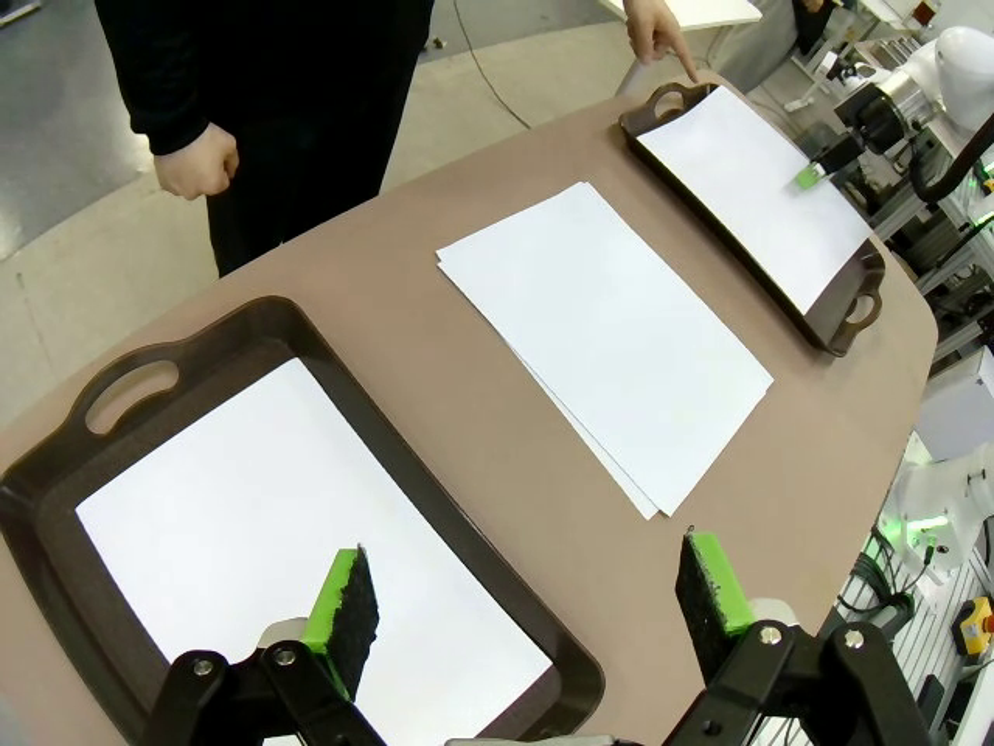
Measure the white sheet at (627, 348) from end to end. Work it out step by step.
Physical size ≈ 29.9 cm
Edge pixels: (507, 220), (721, 449)
Apparent size = √((721 − 507)² + (449 − 220)²) = 313 px
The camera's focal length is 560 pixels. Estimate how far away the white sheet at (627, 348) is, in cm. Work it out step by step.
Depth = focal length × physical size ÷ apparent size = 560 × 29.9 ÷ 313 = 53.5 cm
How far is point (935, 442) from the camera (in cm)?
138.7
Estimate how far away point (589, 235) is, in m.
0.55
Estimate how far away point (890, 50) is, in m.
1.37
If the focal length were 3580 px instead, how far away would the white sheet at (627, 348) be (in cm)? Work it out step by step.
Depth = focal length × physical size ÷ apparent size = 3580 × 29.9 ÷ 313 = 342.0 cm
